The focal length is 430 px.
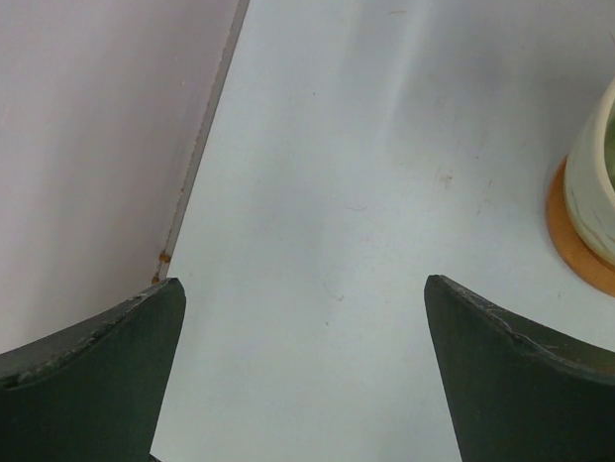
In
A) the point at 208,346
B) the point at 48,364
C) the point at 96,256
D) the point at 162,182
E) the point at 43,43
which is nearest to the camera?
the point at 48,364

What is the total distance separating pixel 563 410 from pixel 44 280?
30.4 cm

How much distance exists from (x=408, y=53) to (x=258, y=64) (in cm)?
10.3

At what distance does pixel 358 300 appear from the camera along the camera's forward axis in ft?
0.824

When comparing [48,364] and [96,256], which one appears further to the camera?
[96,256]

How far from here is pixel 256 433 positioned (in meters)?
0.268

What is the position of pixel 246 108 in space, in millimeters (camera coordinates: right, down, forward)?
(-43, -85, 297)

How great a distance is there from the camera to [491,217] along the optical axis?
0.227 meters

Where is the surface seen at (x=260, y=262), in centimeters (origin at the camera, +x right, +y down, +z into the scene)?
(-3.1, 2.0, 28.0)

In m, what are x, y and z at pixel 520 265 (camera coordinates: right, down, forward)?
(0.110, 0.018, 0.219)

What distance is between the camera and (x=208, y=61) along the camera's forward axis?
33.9cm

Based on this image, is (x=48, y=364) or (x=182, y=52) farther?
(x=182, y=52)

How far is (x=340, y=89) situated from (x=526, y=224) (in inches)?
5.36

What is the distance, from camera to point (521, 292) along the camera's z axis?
0.218 metres

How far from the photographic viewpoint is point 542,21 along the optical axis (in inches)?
8.97

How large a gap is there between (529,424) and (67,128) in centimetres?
28.5

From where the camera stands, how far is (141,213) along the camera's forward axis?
0.330 m

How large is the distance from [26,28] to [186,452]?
0.277 m

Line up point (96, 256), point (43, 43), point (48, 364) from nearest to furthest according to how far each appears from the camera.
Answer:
point (48, 364)
point (43, 43)
point (96, 256)

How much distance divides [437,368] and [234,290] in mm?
136

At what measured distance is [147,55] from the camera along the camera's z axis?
0.296 metres

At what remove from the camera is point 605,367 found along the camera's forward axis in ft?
0.228

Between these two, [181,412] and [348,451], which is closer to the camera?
[348,451]
